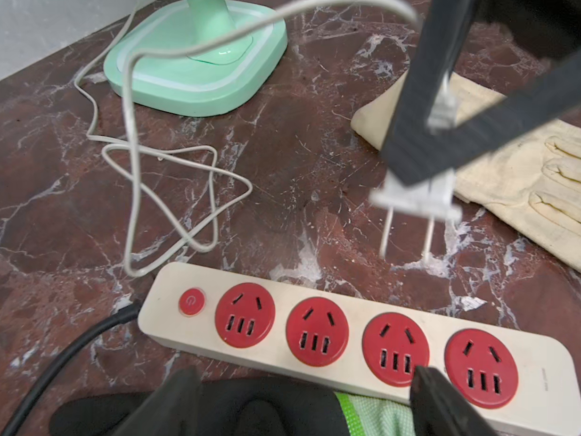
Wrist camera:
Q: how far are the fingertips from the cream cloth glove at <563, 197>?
25.7 cm
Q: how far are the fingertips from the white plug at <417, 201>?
6.2 cm
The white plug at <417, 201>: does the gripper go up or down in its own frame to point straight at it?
up
